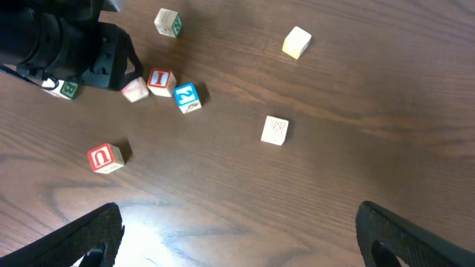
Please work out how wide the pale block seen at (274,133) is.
3.0 centimeters.

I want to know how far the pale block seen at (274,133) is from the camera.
32.4 centimeters.

